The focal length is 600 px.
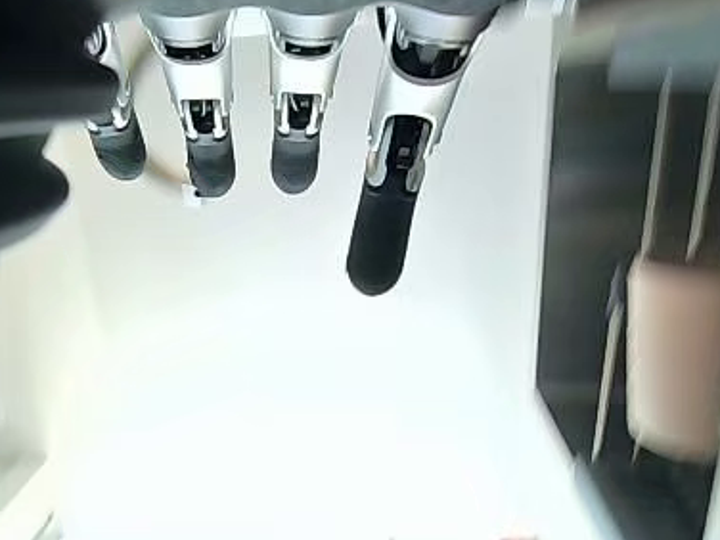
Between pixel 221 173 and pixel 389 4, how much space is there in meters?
0.092

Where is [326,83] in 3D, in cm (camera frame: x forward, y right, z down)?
(16.0, -0.9, -4.9)

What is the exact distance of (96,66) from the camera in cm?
6.3

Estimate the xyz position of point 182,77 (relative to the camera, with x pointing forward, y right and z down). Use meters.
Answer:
(0.138, -0.042, -0.046)

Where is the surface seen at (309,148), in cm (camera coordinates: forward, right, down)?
(18.0, -1.5, -3.6)

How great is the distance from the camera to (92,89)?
2.44 inches

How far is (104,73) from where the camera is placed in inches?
2.51

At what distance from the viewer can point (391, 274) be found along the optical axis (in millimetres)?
151

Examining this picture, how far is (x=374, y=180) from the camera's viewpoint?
14.5cm

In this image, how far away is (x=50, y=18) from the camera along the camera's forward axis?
55mm

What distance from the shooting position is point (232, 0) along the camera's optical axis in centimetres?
8.6

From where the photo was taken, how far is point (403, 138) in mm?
137

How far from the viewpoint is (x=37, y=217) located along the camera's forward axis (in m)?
0.060

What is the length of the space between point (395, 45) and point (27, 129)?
8.3 centimetres

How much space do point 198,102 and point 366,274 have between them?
0.060 metres
